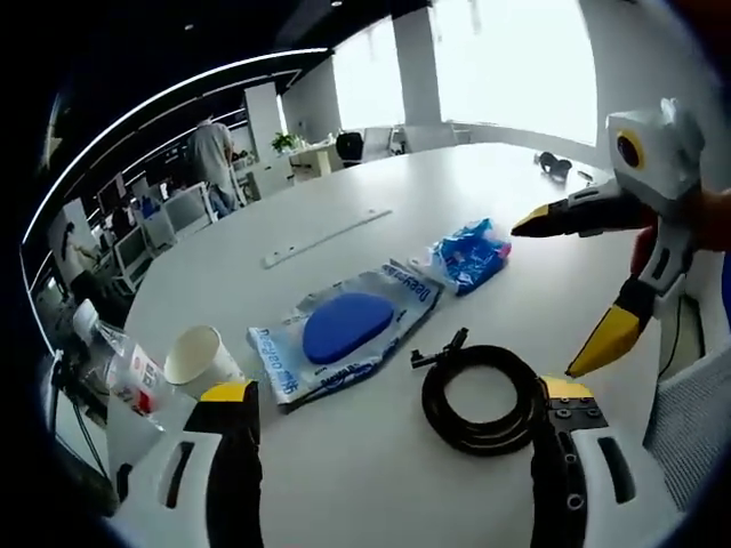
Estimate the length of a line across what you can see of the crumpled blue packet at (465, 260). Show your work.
Physical span ≈ 7.9 cm
Edge pixels: (447, 236), (483, 283)
Span in pixels = √((483 - 447)² + (283 - 236)²) = 59 px
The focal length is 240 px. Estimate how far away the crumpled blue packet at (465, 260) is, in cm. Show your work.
Distance from the camera = focal length · physical span / span in pixels = 240 · 7.9 / 59 = 32.1 cm
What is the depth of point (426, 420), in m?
0.177
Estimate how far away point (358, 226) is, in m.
0.482
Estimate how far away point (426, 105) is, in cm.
234.0
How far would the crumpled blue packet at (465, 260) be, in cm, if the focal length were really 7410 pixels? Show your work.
Distance from the camera = focal length · physical span / span in pixels = 7410 · 7.9 / 59 = 992.2 cm
